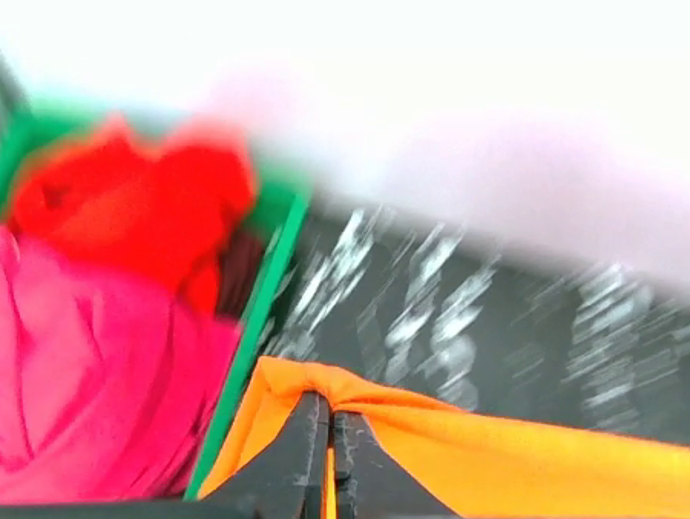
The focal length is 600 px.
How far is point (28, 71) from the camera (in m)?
0.462
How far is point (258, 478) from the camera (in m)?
0.091
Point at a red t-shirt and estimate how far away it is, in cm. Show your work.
Location: (132, 200)
Opposite edges: (43, 156), (231, 230)
Apparent size = √((231 - 43)² + (230 - 156)²) = 202 px
Actual size ≈ 16.1 cm
Distance from the camera = focal length × actual size / apparent size = 600 × 16.1 / 202 = 47.8 cm
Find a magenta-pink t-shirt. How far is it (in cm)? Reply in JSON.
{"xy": [48, 361], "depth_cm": 38.1}
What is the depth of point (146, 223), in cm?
44.8
